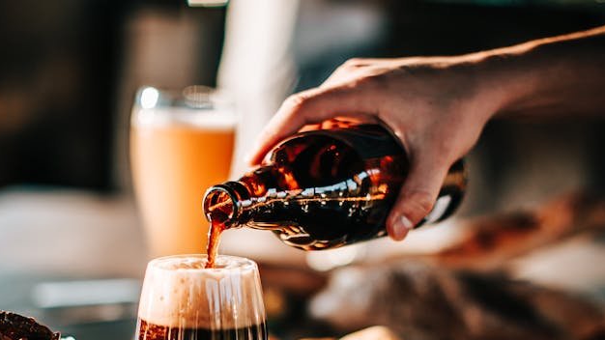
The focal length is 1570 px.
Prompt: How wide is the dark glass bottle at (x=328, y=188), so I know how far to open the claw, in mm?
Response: ~71 mm

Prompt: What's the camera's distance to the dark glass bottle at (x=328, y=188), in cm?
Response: ~92.5 cm

